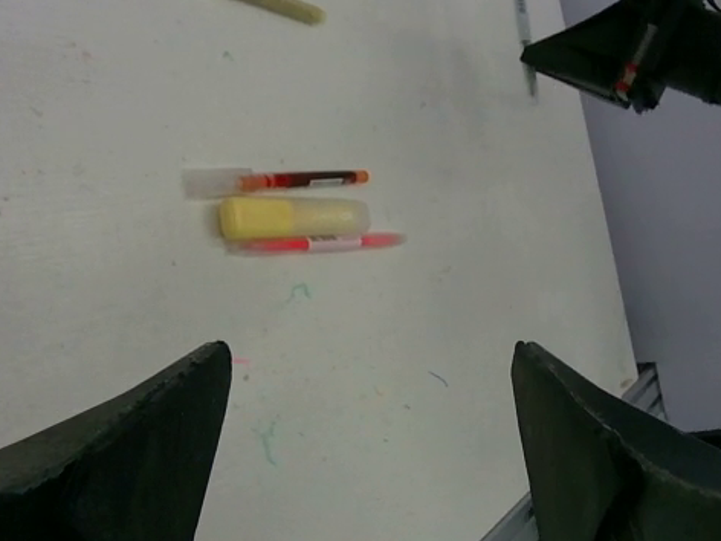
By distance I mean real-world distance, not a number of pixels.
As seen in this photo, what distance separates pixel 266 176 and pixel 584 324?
470mm

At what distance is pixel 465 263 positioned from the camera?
1.682 feet

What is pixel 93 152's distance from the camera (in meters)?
0.293

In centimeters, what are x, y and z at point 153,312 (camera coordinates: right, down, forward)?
(-10.2, 2.0, 30.5)

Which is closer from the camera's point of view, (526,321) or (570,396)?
(570,396)

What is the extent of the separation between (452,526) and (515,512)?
0.301 ft

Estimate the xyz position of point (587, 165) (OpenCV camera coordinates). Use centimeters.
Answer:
(29.8, -13.8, 75.6)

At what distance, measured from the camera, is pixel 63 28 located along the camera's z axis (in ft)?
0.948

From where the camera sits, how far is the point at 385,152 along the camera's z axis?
453 mm

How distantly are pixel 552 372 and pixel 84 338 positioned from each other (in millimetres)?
232

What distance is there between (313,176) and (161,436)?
0.295 meters

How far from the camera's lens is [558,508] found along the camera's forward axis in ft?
0.344

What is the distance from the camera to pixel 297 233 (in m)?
0.361

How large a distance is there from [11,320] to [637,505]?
10.23 inches

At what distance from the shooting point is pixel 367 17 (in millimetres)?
459

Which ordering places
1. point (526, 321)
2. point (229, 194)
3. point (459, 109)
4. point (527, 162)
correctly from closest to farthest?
1. point (229, 194)
2. point (459, 109)
3. point (526, 321)
4. point (527, 162)

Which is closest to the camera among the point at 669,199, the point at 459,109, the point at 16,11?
the point at 16,11

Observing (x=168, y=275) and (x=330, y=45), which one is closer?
(x=168, y=275)

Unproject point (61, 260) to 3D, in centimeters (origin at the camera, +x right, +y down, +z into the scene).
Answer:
(-13.3, -0.5, 27.7)

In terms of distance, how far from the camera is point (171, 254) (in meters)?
0.315

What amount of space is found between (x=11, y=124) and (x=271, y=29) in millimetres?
175

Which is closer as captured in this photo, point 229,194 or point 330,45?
point 229,194

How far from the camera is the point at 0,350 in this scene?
0.839 ft
